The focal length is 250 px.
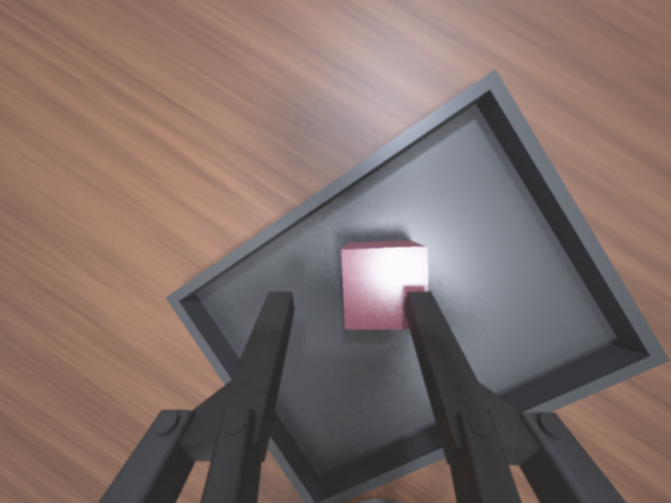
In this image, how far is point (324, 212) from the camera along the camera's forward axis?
13.0cm

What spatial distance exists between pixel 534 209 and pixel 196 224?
17.5 centimetres

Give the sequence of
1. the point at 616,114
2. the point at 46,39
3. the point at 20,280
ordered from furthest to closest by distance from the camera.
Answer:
the point at 20,280 > the point at 46,39 > the point at 616,114

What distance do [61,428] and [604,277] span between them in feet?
1.079

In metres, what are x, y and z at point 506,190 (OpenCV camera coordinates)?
(0.081, -0.029, 0.118)

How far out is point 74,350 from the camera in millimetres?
164

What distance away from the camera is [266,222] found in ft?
0.452

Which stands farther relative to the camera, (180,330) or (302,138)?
(180,330)

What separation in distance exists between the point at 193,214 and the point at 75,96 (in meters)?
0.095

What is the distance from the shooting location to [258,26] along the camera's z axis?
4.96 inches

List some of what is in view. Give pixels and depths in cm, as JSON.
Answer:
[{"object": "cube", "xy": [381, 282], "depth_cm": 9.8}, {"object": "tray", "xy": [483, 278], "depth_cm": 12.4}]

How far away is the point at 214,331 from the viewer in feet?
0.465

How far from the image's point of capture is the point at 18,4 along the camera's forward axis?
0.459ft

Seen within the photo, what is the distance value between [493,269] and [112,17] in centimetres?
23.9

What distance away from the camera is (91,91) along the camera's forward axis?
14.1cm

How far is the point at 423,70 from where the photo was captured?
0.119m

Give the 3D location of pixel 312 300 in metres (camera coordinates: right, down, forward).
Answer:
(-0.012, 0.027, 0.137)
